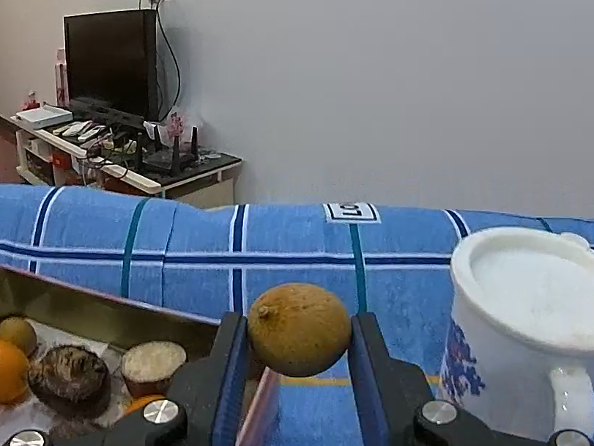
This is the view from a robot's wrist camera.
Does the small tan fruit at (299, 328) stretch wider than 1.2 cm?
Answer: Yes.
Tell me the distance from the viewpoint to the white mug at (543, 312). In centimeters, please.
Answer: I'd say 16.8 cm.
